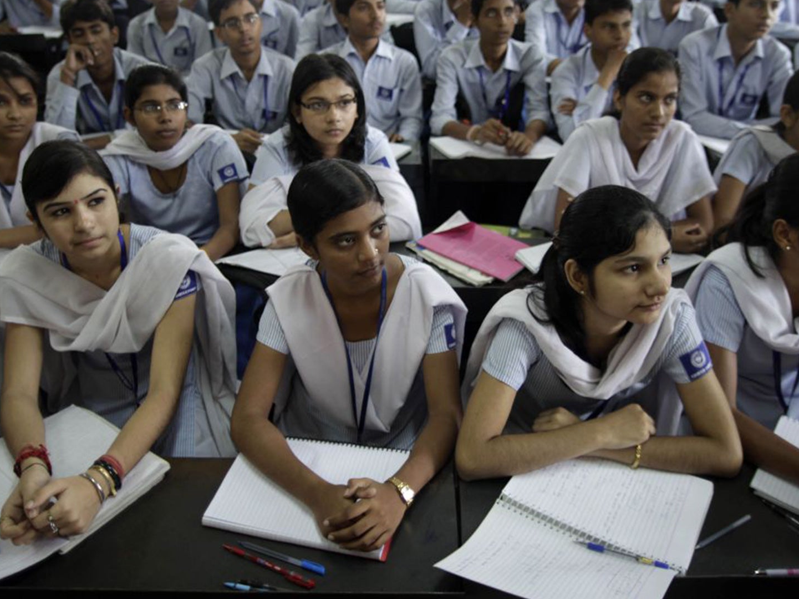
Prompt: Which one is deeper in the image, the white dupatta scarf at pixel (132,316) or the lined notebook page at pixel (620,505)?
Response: The white dupatta scarf.

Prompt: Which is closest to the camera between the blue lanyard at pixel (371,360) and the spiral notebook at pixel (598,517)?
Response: The spiral notebook.

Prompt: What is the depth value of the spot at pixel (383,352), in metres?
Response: 1.38 m.

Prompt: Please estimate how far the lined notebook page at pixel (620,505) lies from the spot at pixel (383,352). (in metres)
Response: 0.48 m.

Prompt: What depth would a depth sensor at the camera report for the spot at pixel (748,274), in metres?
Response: 1.38 m.

